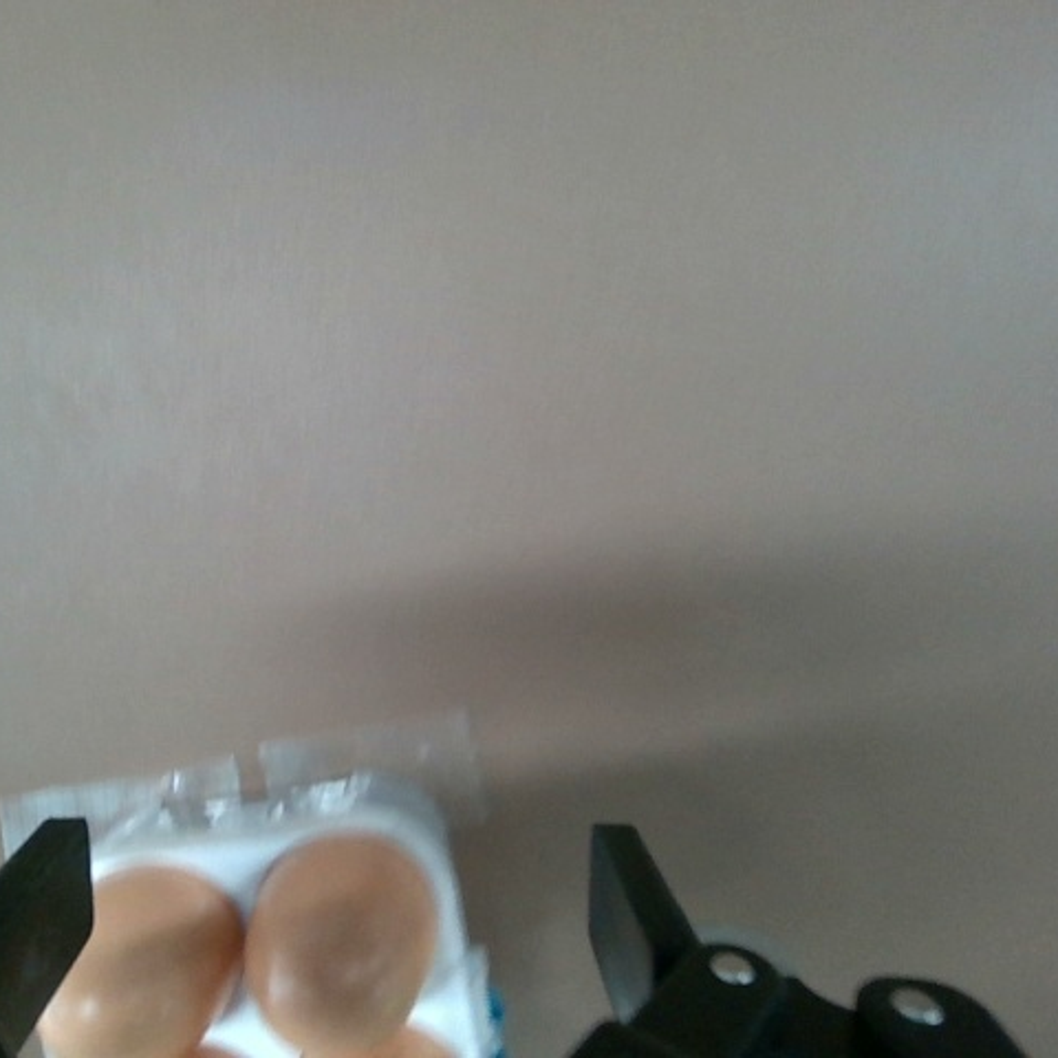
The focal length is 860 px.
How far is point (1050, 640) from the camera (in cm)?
22.3
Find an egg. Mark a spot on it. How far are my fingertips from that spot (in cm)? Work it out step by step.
Where the fingertips would meet: pixel (348, 843), depth: about 16.4 cm
Egg: pixel (342, 931), depth: about 18.0 cm
Ahead = object depth - fingertip depth = 18.0 - 16.4 = 1.6 cm
Right of the fingertips: about -0.2 cm
Down from the fingertips: about 2.5 cm
Distance = sqrt(ahead^2 + right^2 + down^2) = sqrt(1.6^2 + (-0.2)^2 + 2.5^2) = 3.0 cm
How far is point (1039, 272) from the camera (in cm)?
21.9
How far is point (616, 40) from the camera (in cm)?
22.0
